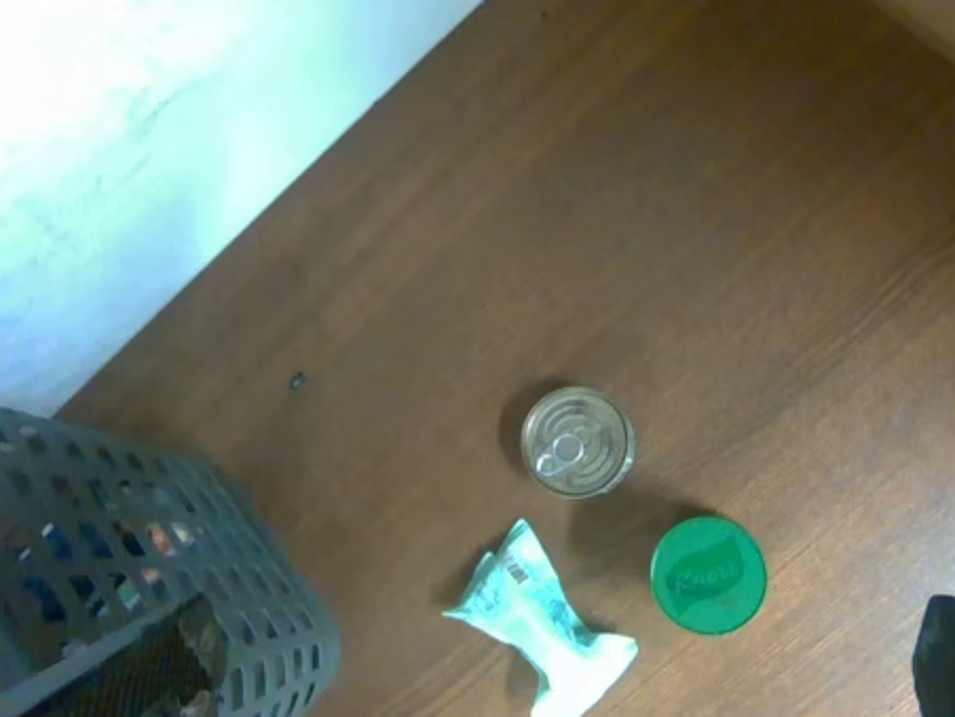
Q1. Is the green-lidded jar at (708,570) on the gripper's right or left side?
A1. right

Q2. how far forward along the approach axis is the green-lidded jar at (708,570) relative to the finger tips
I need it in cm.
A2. 24

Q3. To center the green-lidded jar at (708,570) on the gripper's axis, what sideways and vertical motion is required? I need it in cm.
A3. right by 8, then down by 19

